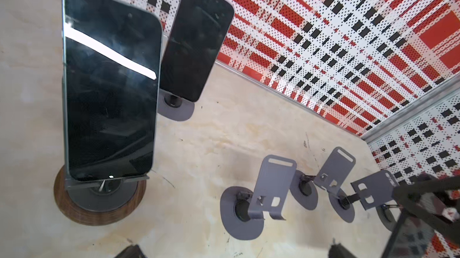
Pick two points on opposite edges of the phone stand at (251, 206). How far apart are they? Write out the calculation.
Actual size ≈ 13.1 cm
Opposite edges: (225, 228), (294, 172)
Apparent size = √((294 − 225)² + (228 − 172)²) = 89 px
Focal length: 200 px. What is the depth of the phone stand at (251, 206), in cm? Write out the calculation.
Distance = focal length × actual size ÷ apparent size = 200 × 13.1 ÷ 89 = 29.4 cm
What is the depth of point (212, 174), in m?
0.33
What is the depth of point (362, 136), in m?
0.82
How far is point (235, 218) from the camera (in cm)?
31.5
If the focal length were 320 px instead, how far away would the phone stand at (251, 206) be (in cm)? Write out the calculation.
Distance = focal length × actual size ÷ apparent size = 320 × 13.1 ÷ 89 = 47.1 cm
